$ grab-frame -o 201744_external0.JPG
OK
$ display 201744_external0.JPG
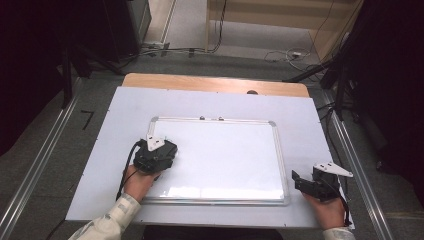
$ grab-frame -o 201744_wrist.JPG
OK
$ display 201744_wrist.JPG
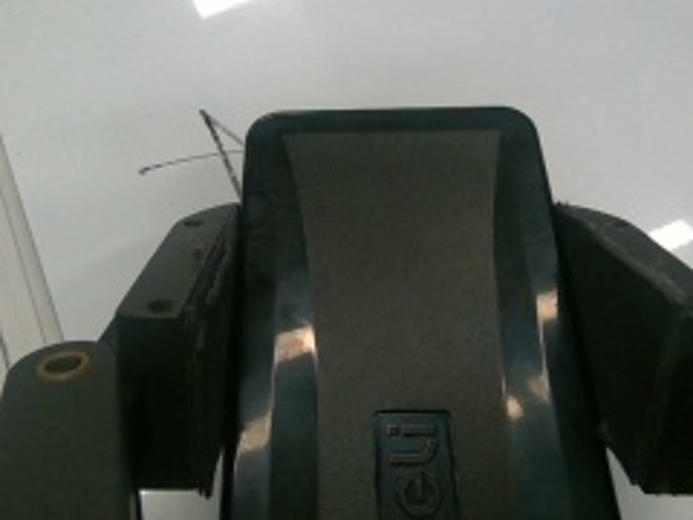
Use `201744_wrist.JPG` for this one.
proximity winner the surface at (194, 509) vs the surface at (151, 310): the surface at (151, 310)
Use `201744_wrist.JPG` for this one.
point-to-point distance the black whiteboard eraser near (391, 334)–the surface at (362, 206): 2cm
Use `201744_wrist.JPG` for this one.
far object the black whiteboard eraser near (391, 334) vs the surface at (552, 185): the surface at (552, 185)
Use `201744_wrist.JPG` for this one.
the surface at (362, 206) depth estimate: 9cm
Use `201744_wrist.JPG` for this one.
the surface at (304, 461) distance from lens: 7cm
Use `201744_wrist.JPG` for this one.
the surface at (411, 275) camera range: 9cm
